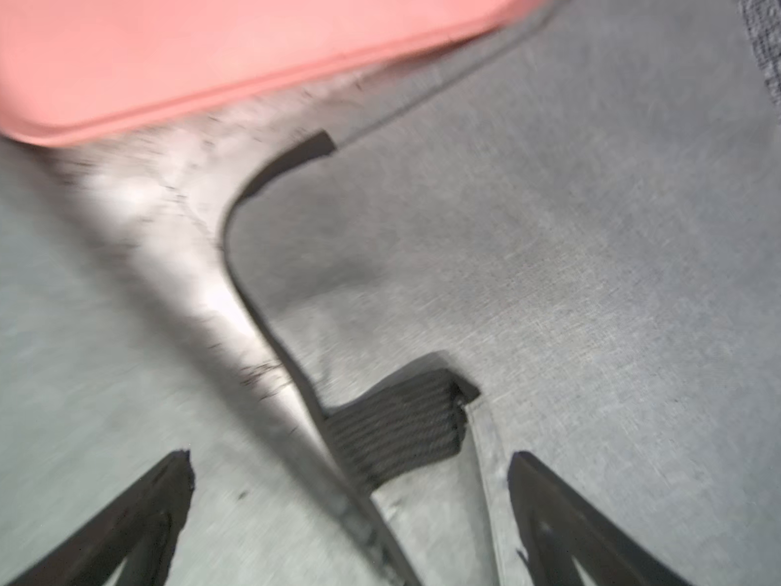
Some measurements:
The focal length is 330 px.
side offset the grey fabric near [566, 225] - 103 millimetres right
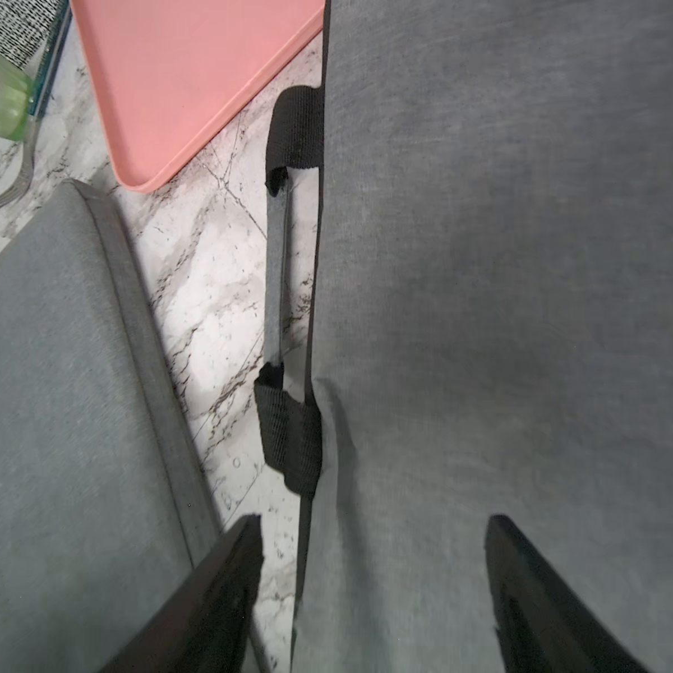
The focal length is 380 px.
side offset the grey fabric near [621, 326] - 76 millimetres right
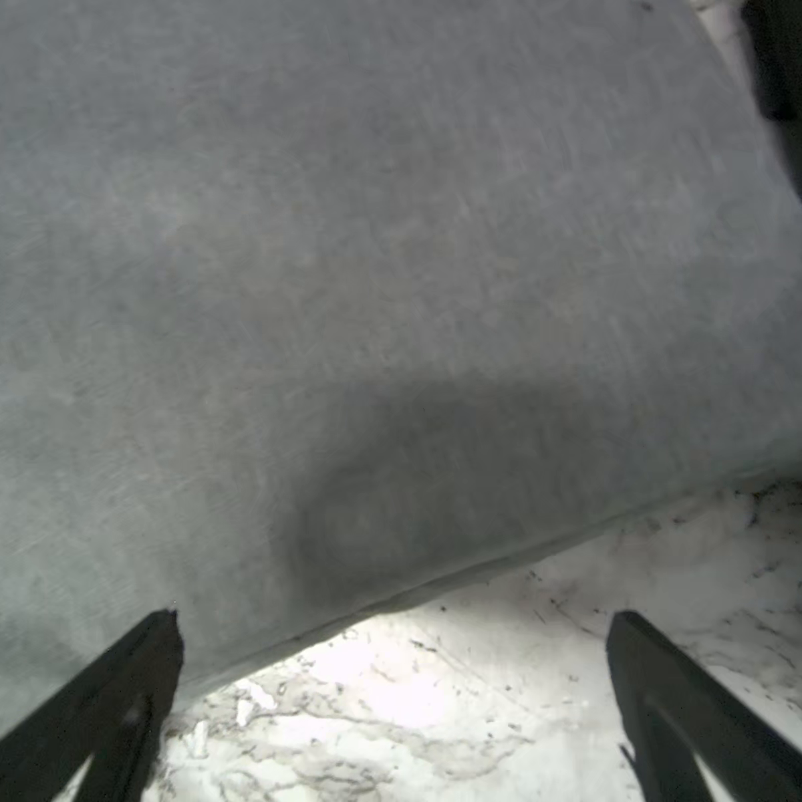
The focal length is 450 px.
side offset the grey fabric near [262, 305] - 42 millimetres left
